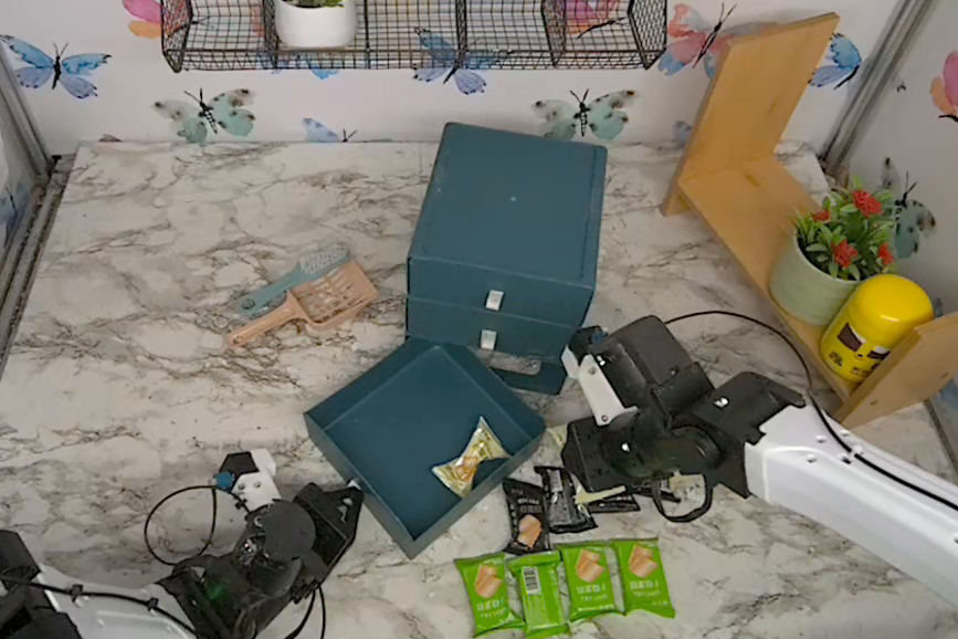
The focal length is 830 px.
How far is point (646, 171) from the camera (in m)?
1.213
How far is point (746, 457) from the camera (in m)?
0.583
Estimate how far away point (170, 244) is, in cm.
112.8
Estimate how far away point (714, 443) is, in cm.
60.2
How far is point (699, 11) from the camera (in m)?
1.089
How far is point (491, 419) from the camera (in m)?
0.948
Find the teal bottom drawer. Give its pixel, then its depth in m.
(393, 431), 0.950 m
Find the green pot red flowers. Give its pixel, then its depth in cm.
(846, 239), 88.3 cm
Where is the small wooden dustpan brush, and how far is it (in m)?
(327, 291), 1.082 m
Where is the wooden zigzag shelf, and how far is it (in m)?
(732, 191), 1.104 m
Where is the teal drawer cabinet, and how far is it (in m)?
(503, 249), 0.839 m
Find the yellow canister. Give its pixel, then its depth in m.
(877, 316), 0.843 m
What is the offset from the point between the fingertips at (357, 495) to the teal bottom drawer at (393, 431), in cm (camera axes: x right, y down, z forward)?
3.8, -5.3, 6.7
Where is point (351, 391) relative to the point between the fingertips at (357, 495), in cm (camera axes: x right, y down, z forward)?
-0.8, -10.2, 4.4
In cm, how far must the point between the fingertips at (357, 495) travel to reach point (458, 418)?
14.9
